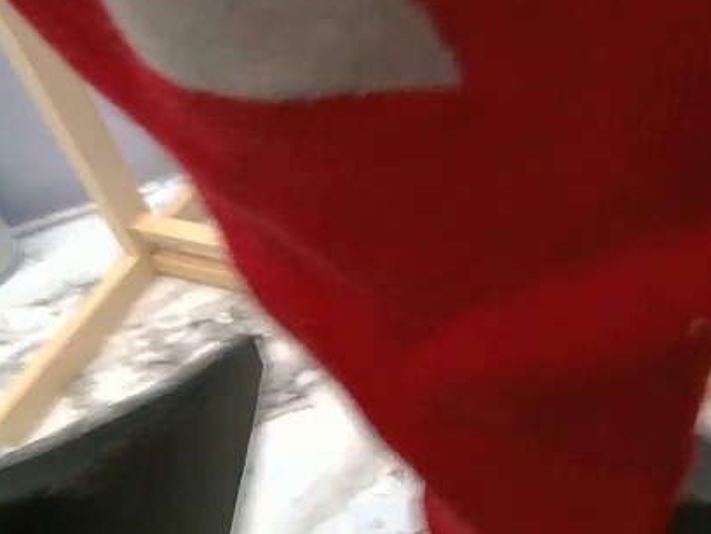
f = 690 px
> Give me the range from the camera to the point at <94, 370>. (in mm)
413 millimeters
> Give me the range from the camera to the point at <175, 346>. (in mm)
415 millimeters
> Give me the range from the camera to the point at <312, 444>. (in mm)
355 millimeters
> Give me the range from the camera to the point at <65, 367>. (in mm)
406 millimeters
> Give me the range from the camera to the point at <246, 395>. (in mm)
140 millimeters
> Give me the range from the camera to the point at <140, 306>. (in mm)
443 millimeters
